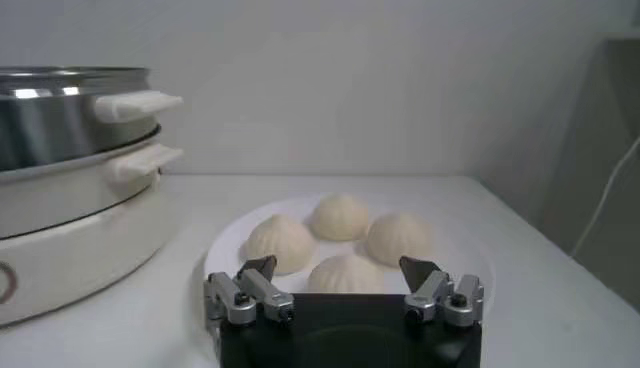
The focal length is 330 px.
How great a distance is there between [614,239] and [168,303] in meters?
0.898

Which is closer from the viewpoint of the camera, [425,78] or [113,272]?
[113,272]

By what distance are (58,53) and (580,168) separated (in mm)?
1019

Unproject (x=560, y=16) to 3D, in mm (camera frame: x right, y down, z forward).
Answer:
(405, -289, 555)

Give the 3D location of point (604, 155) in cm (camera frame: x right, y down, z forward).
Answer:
(56.0, -6.0, 64.7)

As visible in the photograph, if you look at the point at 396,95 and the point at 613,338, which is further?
the point at 396,95

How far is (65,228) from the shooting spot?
293 mm

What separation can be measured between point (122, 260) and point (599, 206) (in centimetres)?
87.5

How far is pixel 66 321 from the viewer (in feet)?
1.060

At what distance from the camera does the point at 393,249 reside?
15.36 inches

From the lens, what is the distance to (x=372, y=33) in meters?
0.564

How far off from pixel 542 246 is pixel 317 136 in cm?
41.5

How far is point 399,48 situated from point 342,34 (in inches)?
4.06

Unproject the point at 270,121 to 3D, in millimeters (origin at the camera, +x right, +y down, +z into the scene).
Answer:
(-101, -121, 622)

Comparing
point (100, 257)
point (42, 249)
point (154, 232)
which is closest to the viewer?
point (42, 249)

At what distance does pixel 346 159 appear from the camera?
649 mm

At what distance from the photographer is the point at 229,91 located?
601 mm

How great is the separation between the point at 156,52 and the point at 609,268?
1065 millimetres

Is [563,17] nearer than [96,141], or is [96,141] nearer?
[96,141]

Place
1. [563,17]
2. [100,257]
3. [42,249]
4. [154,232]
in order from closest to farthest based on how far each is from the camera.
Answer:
[42,249]
[100,257]
[154,232]
[563,17]

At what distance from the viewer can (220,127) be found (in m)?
0.627

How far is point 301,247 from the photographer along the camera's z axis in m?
0.380

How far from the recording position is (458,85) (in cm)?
59.8
